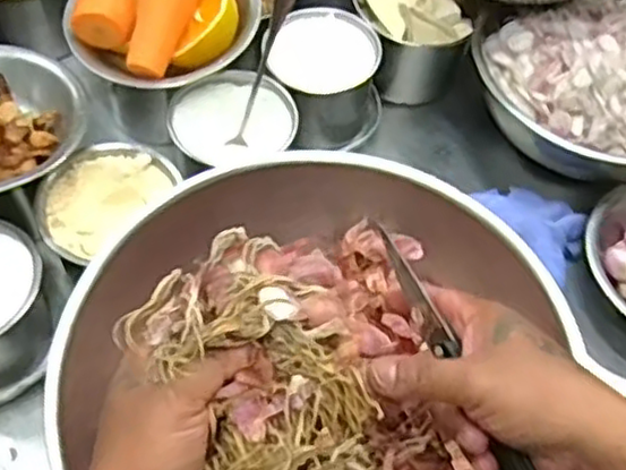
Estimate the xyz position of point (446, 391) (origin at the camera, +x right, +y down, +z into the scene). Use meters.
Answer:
(0.065, 0.076, 0.388)

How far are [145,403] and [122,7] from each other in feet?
1.114

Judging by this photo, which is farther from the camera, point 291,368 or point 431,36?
point 431,36

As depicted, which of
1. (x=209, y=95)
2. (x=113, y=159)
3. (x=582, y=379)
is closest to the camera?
(x=582, y=379)

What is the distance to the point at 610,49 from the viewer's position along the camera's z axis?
0.624 metres

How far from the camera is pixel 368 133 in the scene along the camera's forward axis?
710 mm

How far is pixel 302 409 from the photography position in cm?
38.5

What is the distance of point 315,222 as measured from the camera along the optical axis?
1.966ft

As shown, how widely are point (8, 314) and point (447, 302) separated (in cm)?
29.9

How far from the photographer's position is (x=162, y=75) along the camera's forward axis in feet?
1.921

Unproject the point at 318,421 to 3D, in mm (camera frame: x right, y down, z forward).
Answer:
(3, 92, 391)

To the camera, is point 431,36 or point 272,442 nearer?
point 272,442

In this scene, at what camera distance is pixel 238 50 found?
1.996ft

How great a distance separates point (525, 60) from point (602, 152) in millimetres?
98

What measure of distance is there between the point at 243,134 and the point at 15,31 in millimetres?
247

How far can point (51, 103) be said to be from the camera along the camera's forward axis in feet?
1.879

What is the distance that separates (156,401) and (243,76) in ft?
1.047

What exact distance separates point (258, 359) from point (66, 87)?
294 mm

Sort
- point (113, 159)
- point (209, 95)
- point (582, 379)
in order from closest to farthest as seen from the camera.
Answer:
point (582, 379) → point (113, 159) → point (209, 95)

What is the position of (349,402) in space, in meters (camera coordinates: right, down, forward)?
(0.018, 0.083, 0.396)

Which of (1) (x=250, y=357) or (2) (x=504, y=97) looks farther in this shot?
(2) (x=504, y=97)

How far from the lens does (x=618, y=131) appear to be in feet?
2.032

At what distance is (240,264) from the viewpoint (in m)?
0.436
